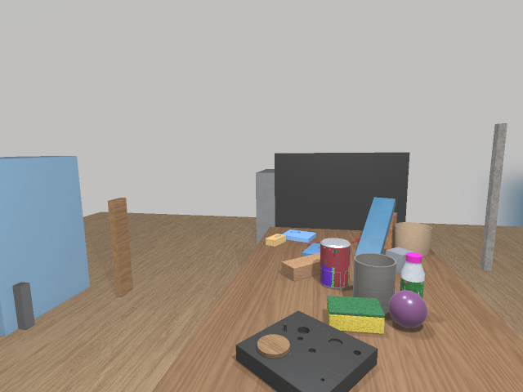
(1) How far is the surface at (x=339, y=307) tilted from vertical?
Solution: 90 degrees
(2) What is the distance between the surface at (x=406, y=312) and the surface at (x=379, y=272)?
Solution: 9.0 centimetres
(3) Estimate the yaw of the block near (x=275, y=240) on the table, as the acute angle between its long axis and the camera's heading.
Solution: 36 degrees
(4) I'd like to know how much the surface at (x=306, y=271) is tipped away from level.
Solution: 90 degrees
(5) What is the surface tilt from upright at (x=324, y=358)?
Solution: 90 degrees
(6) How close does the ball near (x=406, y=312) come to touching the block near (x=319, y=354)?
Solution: 11.2 centimetres
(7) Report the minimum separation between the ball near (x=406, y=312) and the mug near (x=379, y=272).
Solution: 1.5 centimetres
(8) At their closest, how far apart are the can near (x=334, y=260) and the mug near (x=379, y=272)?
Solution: 4.6 centimetres
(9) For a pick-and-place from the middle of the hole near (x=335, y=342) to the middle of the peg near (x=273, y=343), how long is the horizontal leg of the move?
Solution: 10.3 centimetres
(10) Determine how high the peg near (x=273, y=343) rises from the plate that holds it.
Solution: 0.6 centimetres
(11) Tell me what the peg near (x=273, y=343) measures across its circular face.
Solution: 5.2 centimetres
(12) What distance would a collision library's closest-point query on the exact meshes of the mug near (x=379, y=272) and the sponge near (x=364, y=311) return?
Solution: 0.8 centimetres
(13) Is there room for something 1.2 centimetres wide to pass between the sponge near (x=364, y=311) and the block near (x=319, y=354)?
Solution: yes
